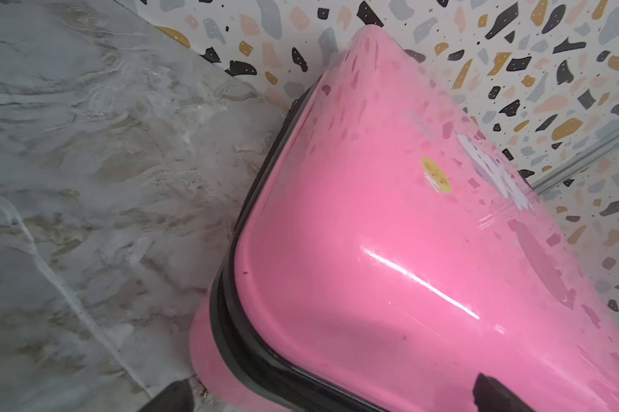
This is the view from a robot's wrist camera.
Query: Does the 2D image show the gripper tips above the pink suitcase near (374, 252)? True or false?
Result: False.
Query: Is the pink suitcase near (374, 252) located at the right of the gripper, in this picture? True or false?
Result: True.
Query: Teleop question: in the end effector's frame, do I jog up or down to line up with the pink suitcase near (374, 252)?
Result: Up.
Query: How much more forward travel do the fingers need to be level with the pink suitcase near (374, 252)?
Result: Approx. 3.8 centimetres.
